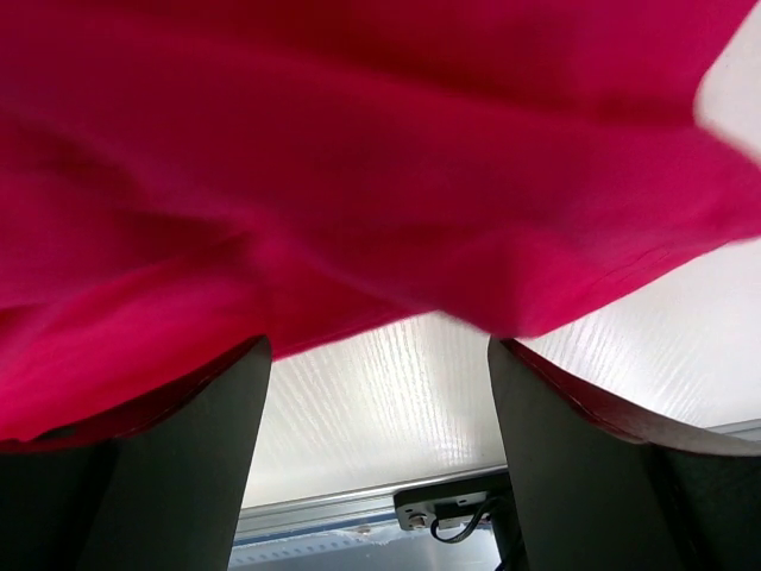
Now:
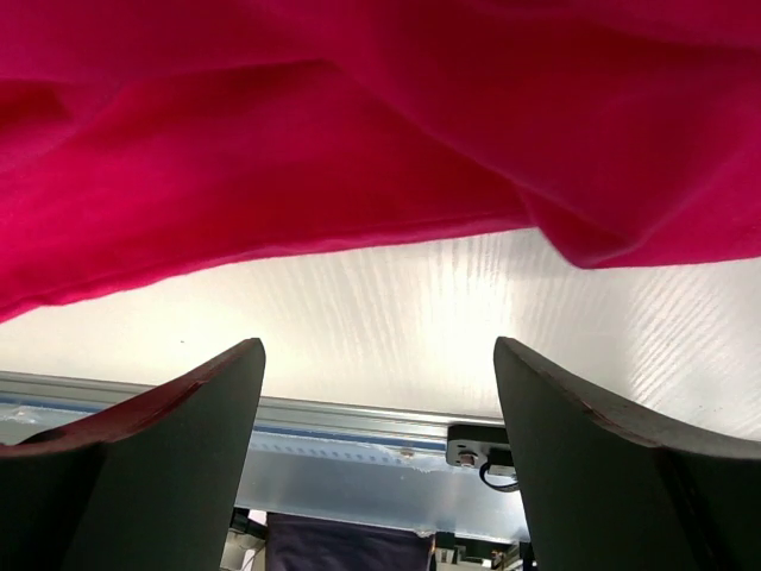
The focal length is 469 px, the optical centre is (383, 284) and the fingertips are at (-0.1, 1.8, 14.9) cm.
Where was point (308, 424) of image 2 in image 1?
[268, 527]
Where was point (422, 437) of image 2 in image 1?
[373, 511]
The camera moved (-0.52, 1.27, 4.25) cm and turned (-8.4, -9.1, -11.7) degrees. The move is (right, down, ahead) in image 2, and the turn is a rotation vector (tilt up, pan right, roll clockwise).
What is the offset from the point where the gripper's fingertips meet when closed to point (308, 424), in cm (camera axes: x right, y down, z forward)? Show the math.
Match in image 1: (268, 527)
Lens distortion: small
With the camera's turn undone = (268, 527) rotated by (8.4, 9.1, 11.7) degrees = (313, 422)
Disparity in x = 313 − 308 = 5 px, too small to triangulate
Estimated depth ≈ 34.8 cm
Right of the camera = (x − centre x) × depth / focal length = (308 − 383) × 34.8 / 469 = -5.6 cm
Down from the camera = (y − centre y) × depth / focal length = (424 − 284) × 34.8 / 469 = 10.4 cm
From the fingertips = (right, down, depth) − fingertips = (-5.6, 10.4, 34.8) − (-0.1, 1.8, 14.9) = (-5.5, 8.6, 19.9) cm
Is that point where the fingertips would close? no
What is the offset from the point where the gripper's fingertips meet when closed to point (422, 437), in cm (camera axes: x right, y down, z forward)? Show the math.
Match in image 1: (373, 511)
Lens distortion: small, but the shift is too small to rely on once the turn is undone
Estimated depth ≈ 33.9 cm
Right of the camera = (x − centre x) × depth / focal length = (422 − 383) × 33.9 / 469 = 2.8 cm
Down from the camera = (y − centre y) × depth / focal length = (437 − 284) × 33.9 / 469 = 11.1 cm
From the fingertips = (right, down, depth) − fingertips = (2.8, 11.1, 33.9) − (-0.1, 1.8, 14.9) = (2.9, 9.3, 19.0) cm
Is that point where the fingertips would close? no
